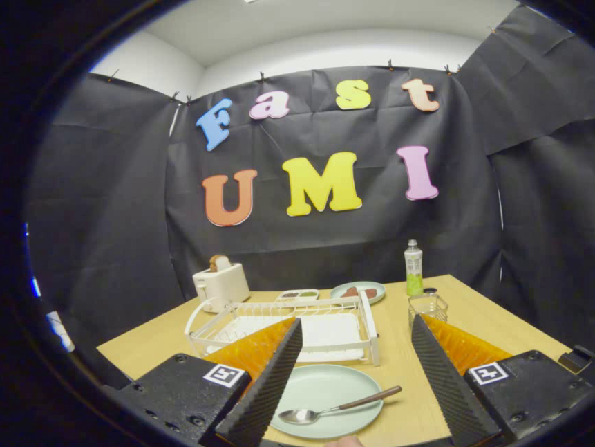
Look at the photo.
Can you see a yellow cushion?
no
Is it the pale green round plate @ (324, 393) or the surface at (442, 135) that's closer to the camera?
the pale green round plate @ (324, 393)
Check whether the distance from the camera to the surface at (441, 131) is below 30 cm.
no
What's the as-the-crow-flies distance from the surface at (356, 248) to the surface at (411, 270) (cm)?
31.7 cm
